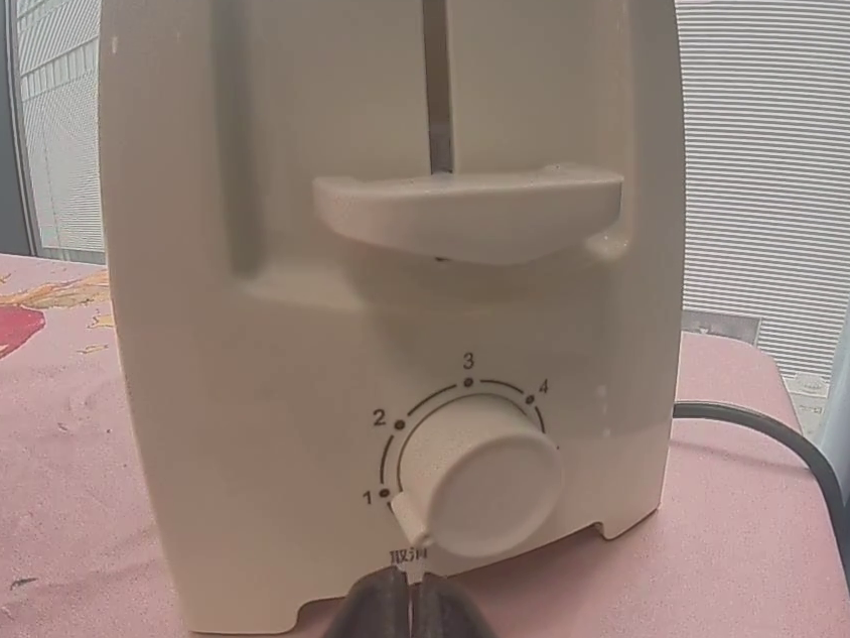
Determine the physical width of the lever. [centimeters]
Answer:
1.2
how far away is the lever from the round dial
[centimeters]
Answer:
4.9
